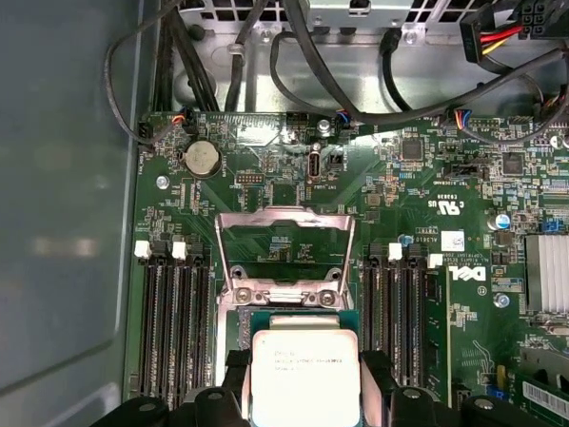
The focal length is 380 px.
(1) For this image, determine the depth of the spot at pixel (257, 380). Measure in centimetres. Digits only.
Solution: 14.3
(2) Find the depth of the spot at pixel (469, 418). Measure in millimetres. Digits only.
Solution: 98
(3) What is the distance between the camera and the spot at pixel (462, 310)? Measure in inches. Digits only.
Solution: 8.3
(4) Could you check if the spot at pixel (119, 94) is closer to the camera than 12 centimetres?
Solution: No
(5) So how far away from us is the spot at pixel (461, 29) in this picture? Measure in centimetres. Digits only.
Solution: 19.1
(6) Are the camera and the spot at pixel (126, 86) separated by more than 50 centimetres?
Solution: No
